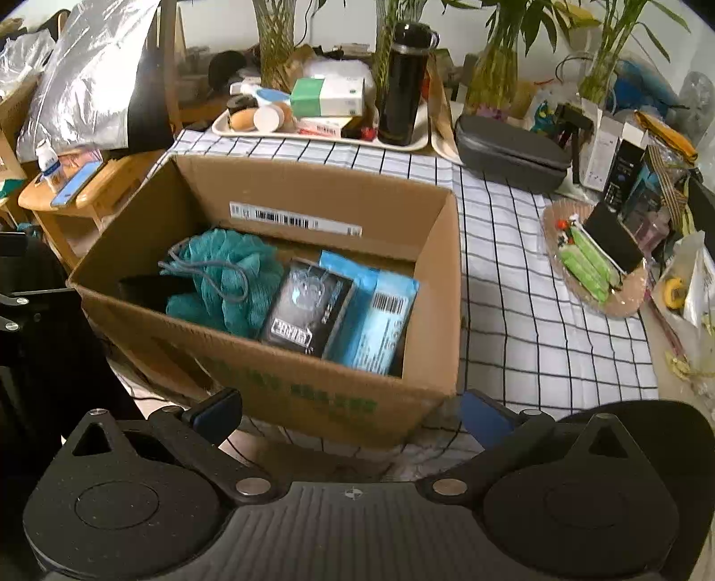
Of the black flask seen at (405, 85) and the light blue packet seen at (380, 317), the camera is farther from the black flask.
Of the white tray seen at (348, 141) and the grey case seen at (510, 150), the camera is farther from the white tray.
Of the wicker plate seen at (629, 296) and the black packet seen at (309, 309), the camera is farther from the wicker plate.
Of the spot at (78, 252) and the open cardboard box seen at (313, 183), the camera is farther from the spot at (78, 252).
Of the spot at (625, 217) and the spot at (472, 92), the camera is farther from the spot at (472, 92).
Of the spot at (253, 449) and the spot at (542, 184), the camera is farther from the spot at (542, 184).
